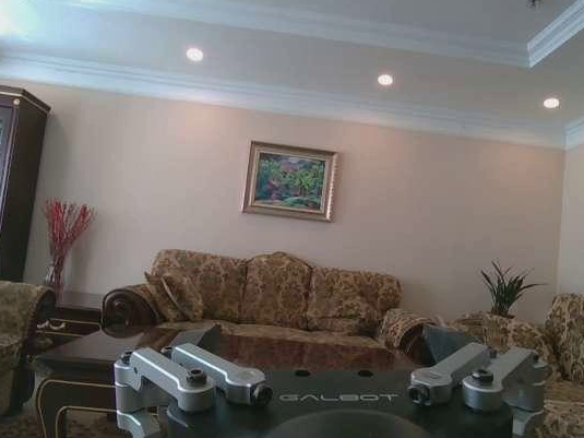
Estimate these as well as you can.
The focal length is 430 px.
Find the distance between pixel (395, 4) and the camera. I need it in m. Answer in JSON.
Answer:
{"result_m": 2.71}
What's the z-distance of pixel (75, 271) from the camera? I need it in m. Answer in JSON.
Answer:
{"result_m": 3.69}
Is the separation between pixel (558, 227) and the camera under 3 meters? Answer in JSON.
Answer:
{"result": false}
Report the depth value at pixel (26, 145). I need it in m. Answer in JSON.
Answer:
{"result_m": 3.52}
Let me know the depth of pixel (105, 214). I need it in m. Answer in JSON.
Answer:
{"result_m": 3.75}
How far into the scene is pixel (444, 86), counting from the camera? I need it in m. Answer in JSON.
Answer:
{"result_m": 3.52}
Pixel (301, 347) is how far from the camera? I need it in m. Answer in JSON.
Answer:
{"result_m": 2.28}
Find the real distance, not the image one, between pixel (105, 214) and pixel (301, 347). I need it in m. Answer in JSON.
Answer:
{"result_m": 2.35}
